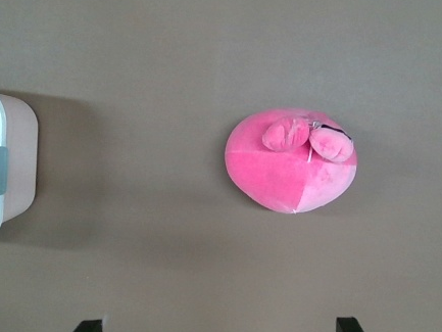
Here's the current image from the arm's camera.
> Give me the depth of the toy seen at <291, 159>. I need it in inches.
Along the camera's viewing axis, the toy seen at <291, 159> is 19 inches out.
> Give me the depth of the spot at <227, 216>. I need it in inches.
Along the camera's viewing axis, the spot at <227, 216> is 26 inches out.
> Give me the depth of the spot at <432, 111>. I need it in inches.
Along the camera's viewing axis, the spot at <432, 111> is 24 inches out.
